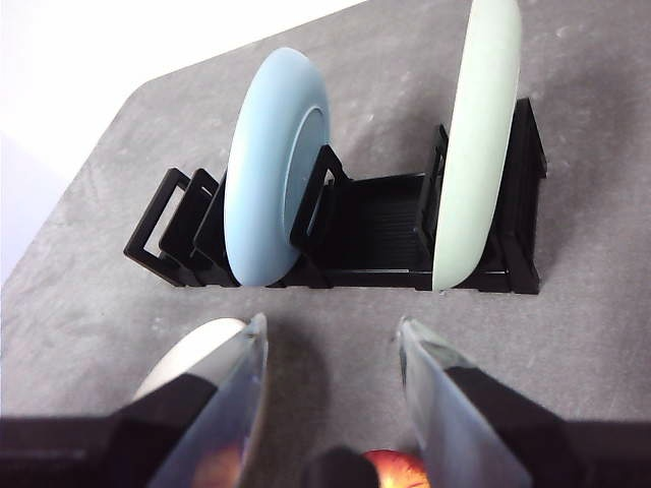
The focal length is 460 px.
**please estimate depth for the apple at column 392, row 467
A) 120.8 cm B) 55.6 cm C) 25.6 cm**
C) 25.6 cm

**Do you think the rack at column 376, row 219 or the green plate at column 474, row 132 is closer to the camera?
A) the green plate B) the rack**
A) the green plate

**What is the depth value of the spot at column 86, row 182?
A) 819.9 cm B) 387.8 cm C) 183.5 cm D) 86.8 cm**
D) 86.8 cm

**In terms of distance to the camera, which is greater: the light blue plate at column 276, row 167 or the spot at column 175, row 251?
A) the spot at column 175, row 251 B) the light blue plate at column 276, row 167**
A) the spot at column 175, row 251

**Out of the spot at column 30, row 154 and the spot at column 484, row 398, which one is the farther away?
A) the spot at column 484, row 398 B) the spot at column 30, row 154**
B) the spot at column 30, row 154

**What's the depth of the spot at column 374, row 411 in this frame?
A) 200.6 cm B) 111.5 cm C) 62.0 cm D) 34.5 cm**
D) 34.5 cm

**The spot at column 59, row 126 is how far from the camera?
A) 95.0 cm B) 43.8 cm**
A) 95.0 cm

**What is the depth value of the spot at column 501, row 210?
A) 28.7 cm B) 13.4 cm**
A) 28.7 cm

